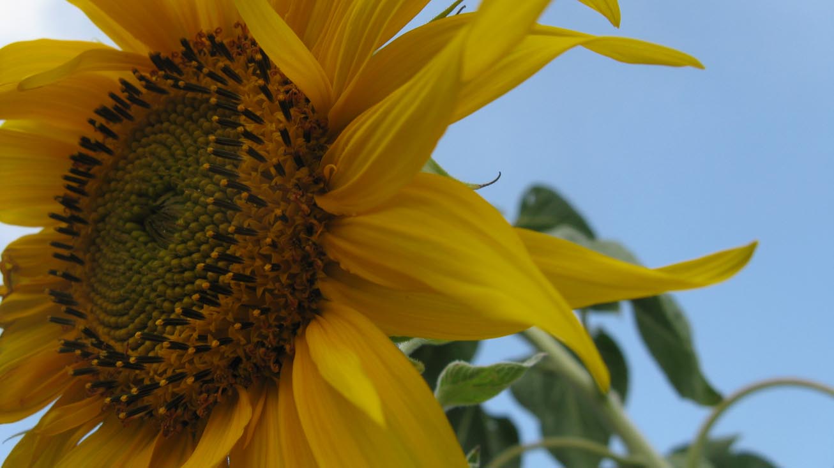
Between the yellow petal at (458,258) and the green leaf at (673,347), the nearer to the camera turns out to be the yellow petal.
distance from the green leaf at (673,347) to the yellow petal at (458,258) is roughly 37.5 cm
